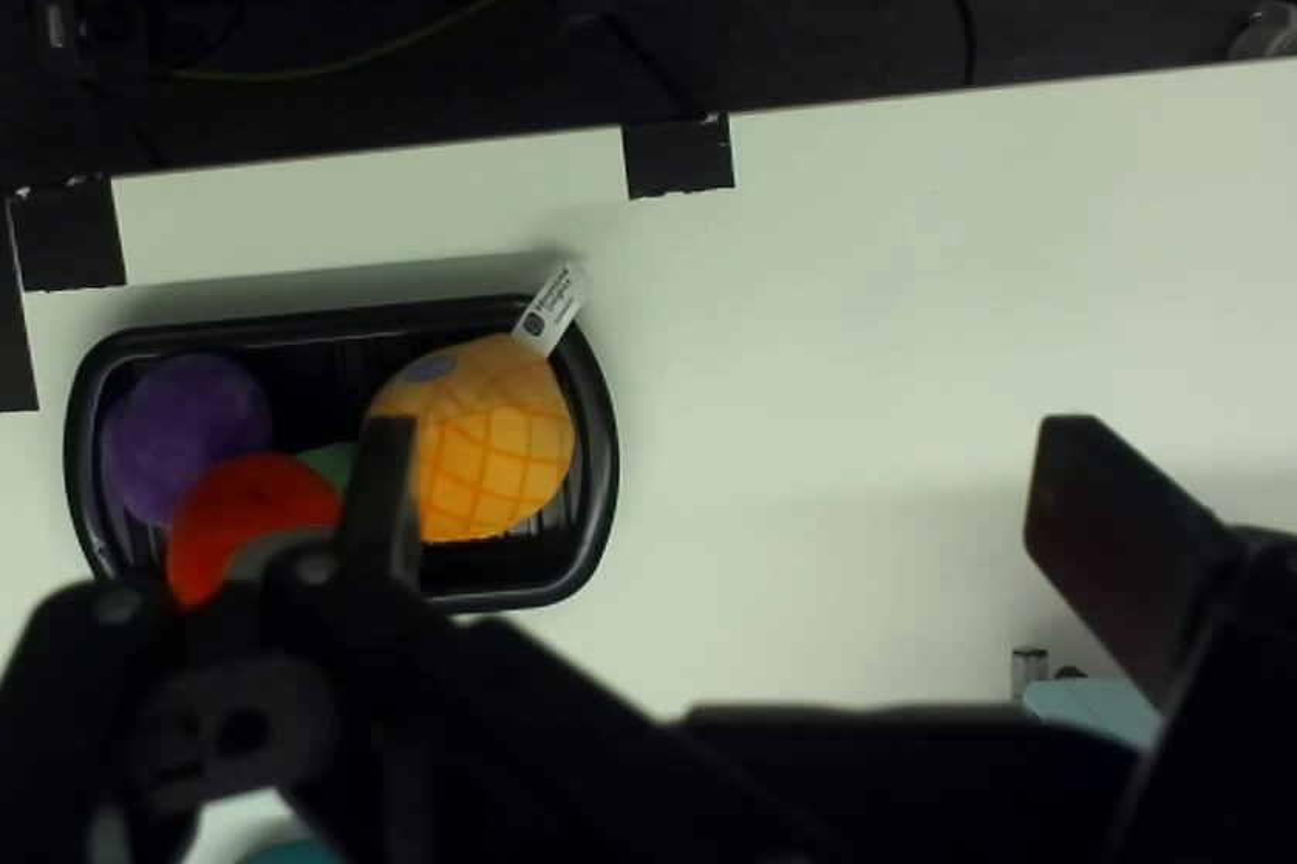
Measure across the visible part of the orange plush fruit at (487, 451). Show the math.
Physical size ≈ 8.1 cm
Opposite edges: (438, 351), (522, 521)
Size in pixels = sqrt((522 - 438)^2 + (521 - 351)^2) = 190 px
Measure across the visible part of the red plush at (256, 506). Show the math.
Physical size ≈ 7.1 cm
Opposite edges: (166, 558), (319, 471)
Size in pixels = sqrt((319 - 166)^2 + (558 - 471)^2) = 176 px
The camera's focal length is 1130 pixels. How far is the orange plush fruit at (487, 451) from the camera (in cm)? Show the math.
Distance = focal length * physical size / size in pixels = 1130 * 8.1 / 190 = 48.2 cm
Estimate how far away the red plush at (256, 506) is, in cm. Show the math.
Distance = focal length * physical size / size in pixels = 1130 * 7.1 / 176 = 45.6 cm
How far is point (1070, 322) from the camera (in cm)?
54.5
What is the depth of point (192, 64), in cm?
129.1
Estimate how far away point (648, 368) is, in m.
0.549
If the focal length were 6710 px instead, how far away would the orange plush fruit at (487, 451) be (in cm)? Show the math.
Distance = focal length * physical size / size in pixels = 6710 * 8.1 / 190 = 286.1 cm
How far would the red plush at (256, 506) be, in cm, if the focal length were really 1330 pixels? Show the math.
Distance = focal length * physical size / size in pixels = 1330 * 7.1 / 176 = 53.7 cm
